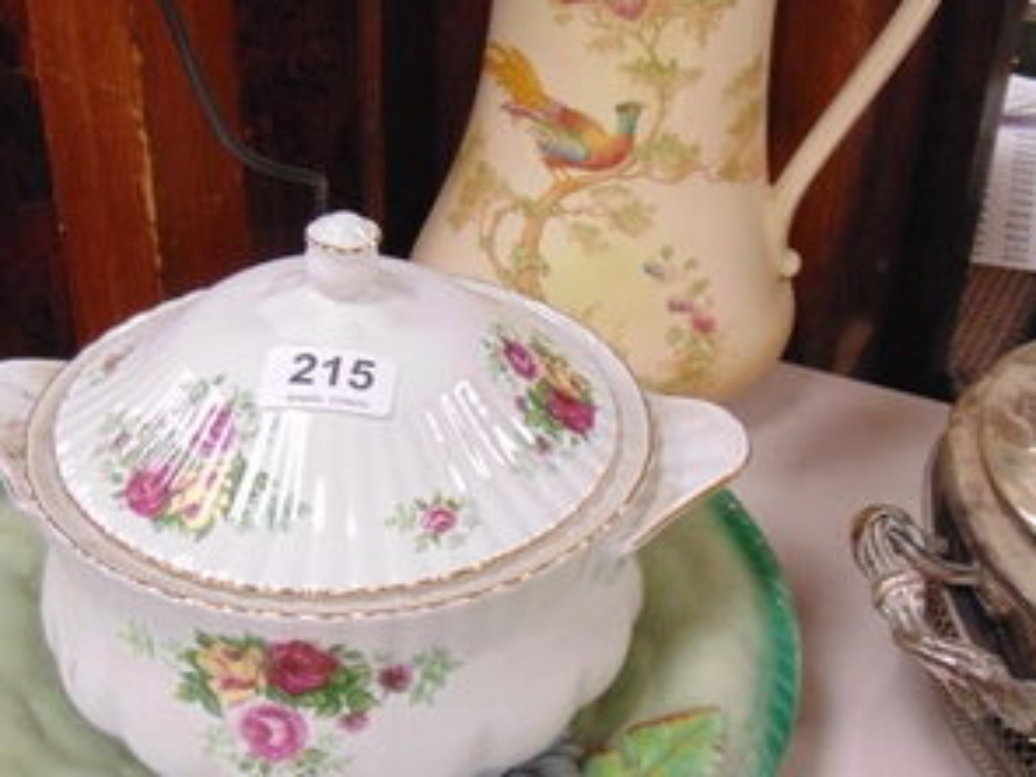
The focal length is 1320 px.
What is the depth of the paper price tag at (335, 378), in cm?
40.8
